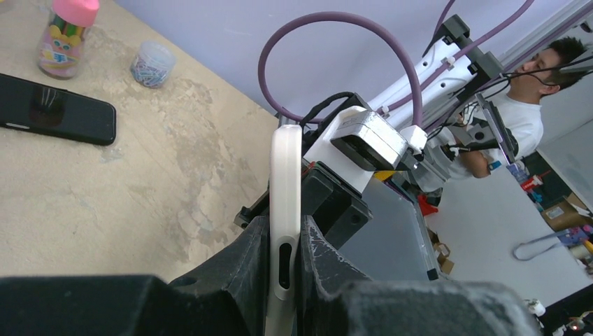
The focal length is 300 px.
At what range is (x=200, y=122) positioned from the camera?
1.834 ft

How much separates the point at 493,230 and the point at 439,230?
0.45 metres

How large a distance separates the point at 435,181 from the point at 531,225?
1.52 metres

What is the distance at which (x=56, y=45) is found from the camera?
375mm

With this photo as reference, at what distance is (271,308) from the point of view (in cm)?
11.4

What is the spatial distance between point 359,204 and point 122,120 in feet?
1.27

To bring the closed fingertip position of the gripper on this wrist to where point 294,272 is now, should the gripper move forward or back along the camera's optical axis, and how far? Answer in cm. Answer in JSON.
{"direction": "back", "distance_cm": 3.4}

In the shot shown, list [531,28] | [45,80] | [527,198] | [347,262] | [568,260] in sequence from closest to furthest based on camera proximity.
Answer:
1. [347,262]
2. [45,80]
3. [531,28]
4. [568,260]
5. [527,198]

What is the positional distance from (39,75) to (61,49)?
0.06 meters

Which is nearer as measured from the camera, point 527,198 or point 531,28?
point 531,28

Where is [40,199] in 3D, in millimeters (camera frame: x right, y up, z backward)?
(-278, -31, -317)

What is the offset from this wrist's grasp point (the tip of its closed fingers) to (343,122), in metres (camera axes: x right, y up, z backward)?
(0.043, 0.065, -0.101)

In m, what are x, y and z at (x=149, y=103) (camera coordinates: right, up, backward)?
(-0.254, 0.113, -0.500)

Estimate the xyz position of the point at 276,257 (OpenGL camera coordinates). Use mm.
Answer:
(-9, -33, -114)

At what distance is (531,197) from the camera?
2.53 metres

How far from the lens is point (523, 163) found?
8.987ft

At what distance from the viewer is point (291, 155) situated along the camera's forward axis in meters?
0.11

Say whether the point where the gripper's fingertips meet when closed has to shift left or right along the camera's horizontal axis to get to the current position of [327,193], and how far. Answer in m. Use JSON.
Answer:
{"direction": "right", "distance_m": 0.027}

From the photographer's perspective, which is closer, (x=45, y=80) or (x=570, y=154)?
(x=45, y=80)

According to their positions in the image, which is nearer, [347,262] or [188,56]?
[347,262]

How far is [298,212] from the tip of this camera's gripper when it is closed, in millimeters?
37

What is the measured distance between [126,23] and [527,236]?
2850mm

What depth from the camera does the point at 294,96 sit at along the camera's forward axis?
75.3 cm

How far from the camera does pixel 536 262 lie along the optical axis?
219.1 cm

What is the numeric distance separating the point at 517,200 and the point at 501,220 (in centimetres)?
21.5

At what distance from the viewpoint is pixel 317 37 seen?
0.65m

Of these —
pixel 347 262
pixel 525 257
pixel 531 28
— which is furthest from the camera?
pixel 525 257
